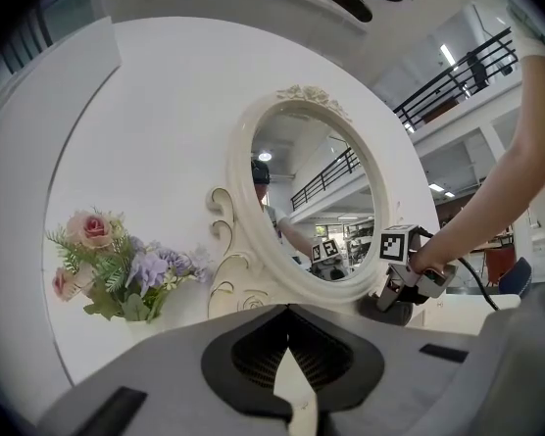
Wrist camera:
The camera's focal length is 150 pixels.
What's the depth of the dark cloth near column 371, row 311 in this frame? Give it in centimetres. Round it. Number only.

27

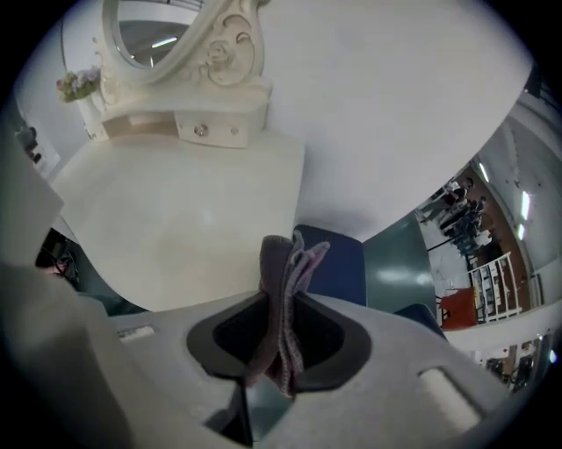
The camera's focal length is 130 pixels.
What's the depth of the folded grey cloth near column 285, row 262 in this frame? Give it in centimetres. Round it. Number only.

11

